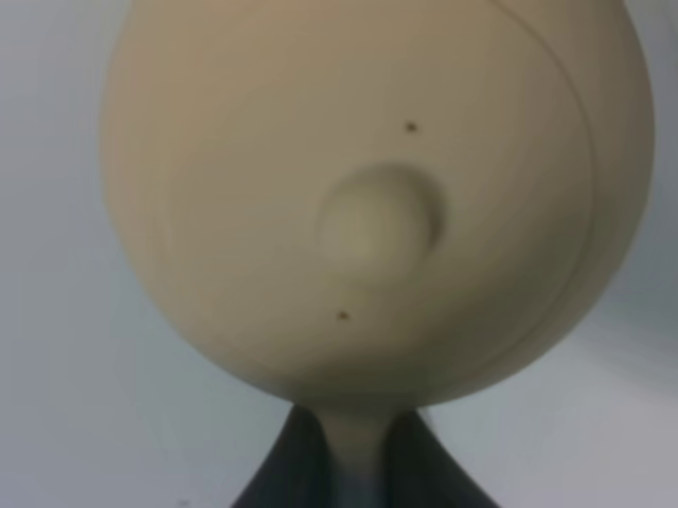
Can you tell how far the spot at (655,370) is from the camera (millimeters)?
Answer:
Roughly 161 mm from the viewpoint.
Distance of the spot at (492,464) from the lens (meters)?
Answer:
0.221 m.
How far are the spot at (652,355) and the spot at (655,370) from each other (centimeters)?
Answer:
The distance is about 0.4 cm.
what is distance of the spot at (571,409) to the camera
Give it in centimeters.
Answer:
It's roughly 18.9 cm from the lens.
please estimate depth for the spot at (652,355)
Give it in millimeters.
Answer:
About 160 mm.
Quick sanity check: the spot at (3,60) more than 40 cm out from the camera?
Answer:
No
